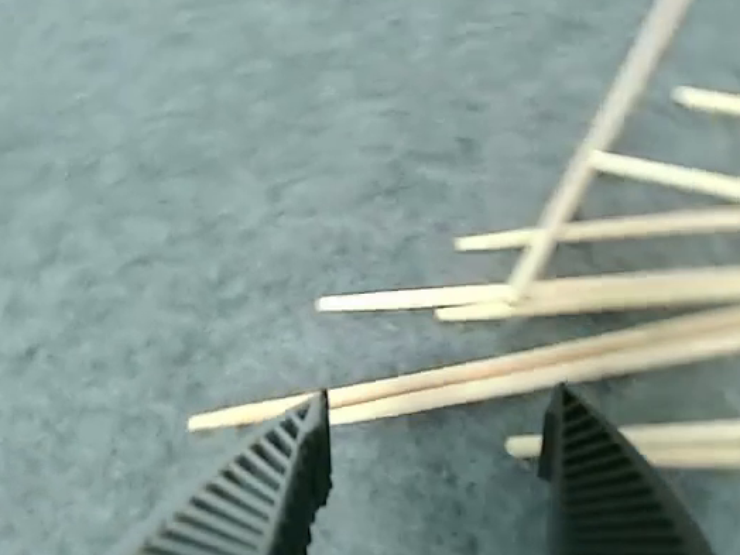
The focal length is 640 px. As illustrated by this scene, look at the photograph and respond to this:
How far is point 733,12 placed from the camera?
9.19 inches

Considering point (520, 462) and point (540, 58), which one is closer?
point (520, 462)

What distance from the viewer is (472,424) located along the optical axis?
18.0cm

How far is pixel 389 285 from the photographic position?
0.204m

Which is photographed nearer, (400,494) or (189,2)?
(400,494)

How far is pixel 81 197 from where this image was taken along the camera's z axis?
241 mm

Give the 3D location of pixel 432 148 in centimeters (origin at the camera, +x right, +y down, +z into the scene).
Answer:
(2.2, -4.5, 22.6)

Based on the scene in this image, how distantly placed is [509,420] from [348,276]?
6.8 cm

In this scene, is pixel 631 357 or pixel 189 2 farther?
pixel 189 2

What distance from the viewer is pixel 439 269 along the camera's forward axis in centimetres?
20.4

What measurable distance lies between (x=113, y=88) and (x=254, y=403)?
0.151 metres

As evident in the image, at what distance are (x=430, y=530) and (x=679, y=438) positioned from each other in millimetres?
72

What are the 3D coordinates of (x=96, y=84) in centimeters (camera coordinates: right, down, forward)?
(-11.1, -7.8, 26.8)

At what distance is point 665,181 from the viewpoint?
204 mm

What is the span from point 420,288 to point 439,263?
0.036ft

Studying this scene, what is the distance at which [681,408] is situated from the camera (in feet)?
0.568

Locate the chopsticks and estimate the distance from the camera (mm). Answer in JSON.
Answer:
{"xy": [582, 359], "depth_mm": 182}

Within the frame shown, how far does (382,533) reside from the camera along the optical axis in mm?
170
